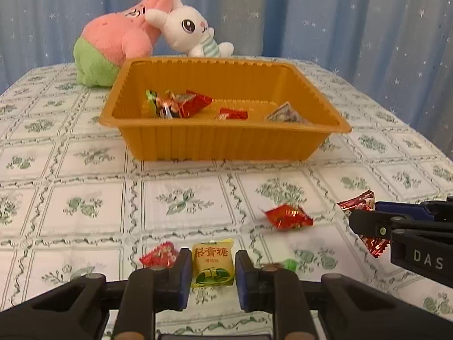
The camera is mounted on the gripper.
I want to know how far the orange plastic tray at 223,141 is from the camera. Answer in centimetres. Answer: around 30.4cm
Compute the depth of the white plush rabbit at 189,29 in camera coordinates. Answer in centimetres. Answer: around 47.8cm
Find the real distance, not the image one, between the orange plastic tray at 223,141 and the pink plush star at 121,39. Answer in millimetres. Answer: around 281mm
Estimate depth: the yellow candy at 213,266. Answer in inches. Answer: around 5.4in
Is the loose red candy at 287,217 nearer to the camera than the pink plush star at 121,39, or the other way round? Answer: the loose red candy
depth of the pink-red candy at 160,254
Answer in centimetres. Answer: around 21.3cm
